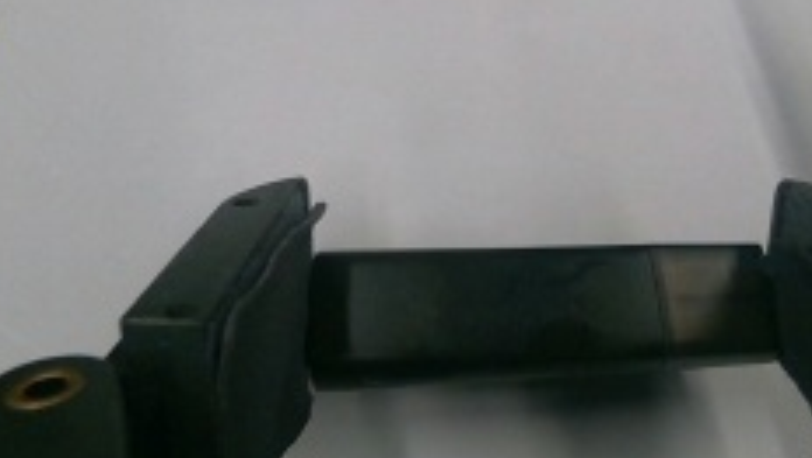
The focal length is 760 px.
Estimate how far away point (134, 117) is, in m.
0.130
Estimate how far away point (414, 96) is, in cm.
13.7
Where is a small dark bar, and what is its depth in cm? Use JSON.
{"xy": [530, 309], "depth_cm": 8.6}
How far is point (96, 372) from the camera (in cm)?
6.2
